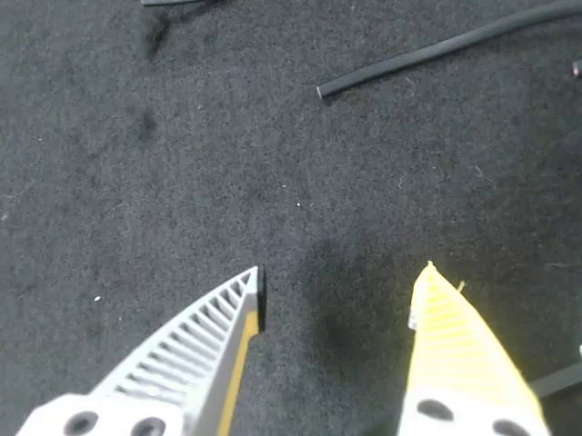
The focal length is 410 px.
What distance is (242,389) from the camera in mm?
148

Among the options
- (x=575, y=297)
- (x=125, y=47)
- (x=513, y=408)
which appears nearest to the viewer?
(x=513, y=408)

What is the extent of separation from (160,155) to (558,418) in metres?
0.168

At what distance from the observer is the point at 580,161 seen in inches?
5.30

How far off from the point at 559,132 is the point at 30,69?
9.02 inches

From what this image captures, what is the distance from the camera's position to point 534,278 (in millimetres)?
132

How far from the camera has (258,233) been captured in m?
0.158

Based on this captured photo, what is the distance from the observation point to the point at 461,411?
77mm

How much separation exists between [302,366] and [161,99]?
0.124 metres

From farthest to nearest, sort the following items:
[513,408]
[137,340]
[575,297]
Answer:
[137,340], [575,297], [513,408]

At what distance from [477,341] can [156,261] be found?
0.389ft

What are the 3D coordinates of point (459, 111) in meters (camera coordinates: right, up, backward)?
(0.063, 0.036, -0.147)

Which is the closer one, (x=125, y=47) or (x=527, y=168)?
(x=527, y=168)

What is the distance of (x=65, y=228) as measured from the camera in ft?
0.590

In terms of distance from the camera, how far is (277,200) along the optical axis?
0.158 m

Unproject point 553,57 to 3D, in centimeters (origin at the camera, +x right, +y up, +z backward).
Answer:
(9.4, 5.4, -14.3)

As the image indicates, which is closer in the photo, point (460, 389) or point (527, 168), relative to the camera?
point (460, 389)

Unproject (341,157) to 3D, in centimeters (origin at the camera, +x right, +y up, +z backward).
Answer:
(2.3, 2.1, -15.5)

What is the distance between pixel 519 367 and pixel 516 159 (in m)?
0.067

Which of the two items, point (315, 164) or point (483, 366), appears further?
point (315, 164)

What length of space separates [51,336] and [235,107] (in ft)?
0.399

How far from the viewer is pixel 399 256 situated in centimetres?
14.3

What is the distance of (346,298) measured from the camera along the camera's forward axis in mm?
145
